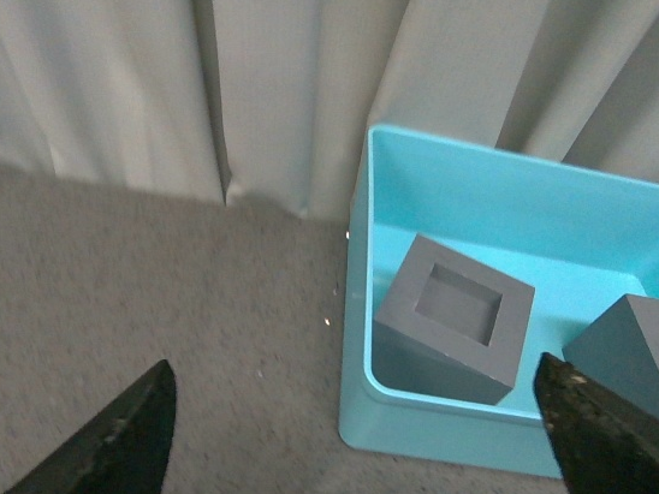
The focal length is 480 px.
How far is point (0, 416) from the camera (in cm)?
30.0
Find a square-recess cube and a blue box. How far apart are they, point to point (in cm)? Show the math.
Square-recess cube: at (452, 315), depth ≈ 31.0 cm
Blue box: at (591, 237), depth ≈ 45.7 cm
Gap across the image ≈ 19.1 cm
Depth gap = 45.7 - 31.0 = 14.7 cm
Straight-line distance = sqrt(gap across the image^2 + depth gap^2) = sqrt(19.1^2 + 14.7^2) = 24.1 cm
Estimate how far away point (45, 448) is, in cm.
29.2
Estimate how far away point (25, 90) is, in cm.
39.0
